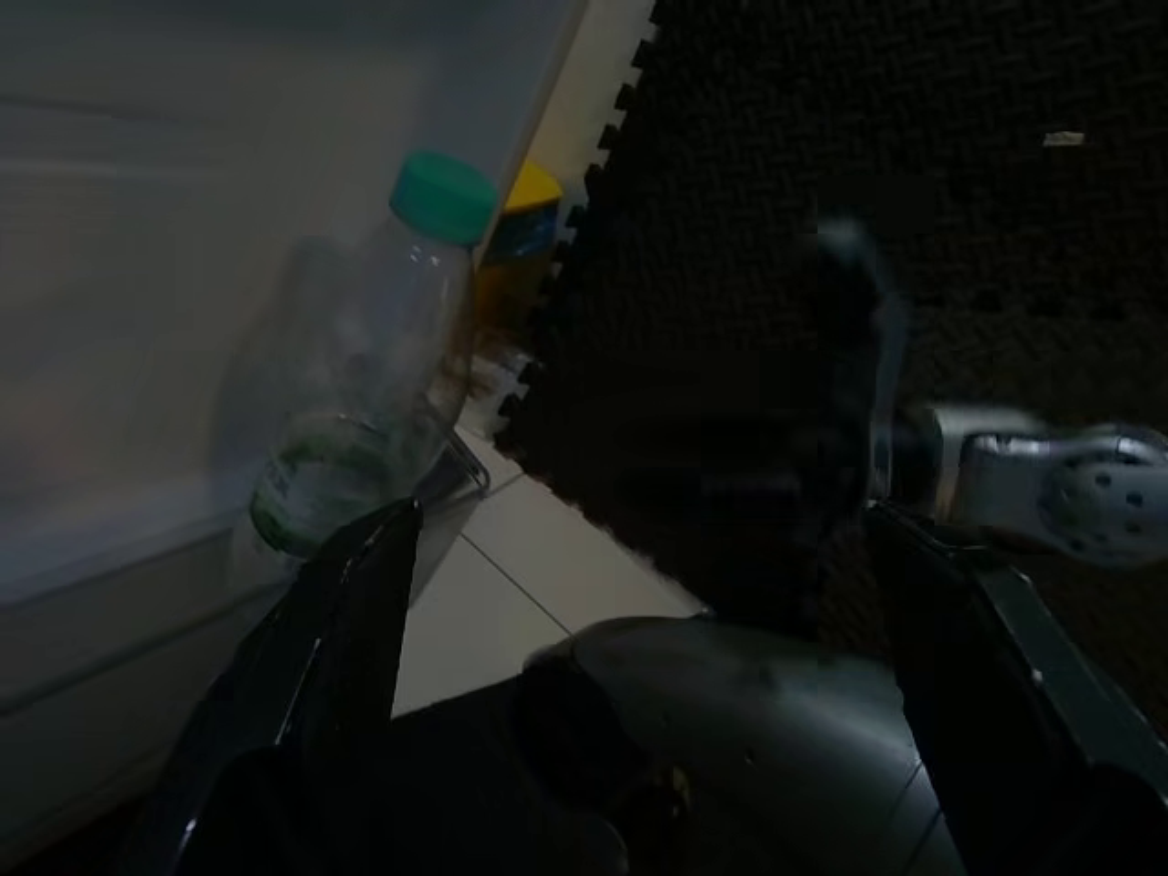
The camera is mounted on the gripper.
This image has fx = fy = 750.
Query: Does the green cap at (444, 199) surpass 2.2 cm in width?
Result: yes
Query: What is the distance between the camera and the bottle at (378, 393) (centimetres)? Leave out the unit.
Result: 28.6
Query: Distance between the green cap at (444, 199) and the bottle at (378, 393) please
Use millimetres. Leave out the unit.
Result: 83
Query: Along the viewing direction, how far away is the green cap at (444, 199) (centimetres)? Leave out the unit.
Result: 24.1
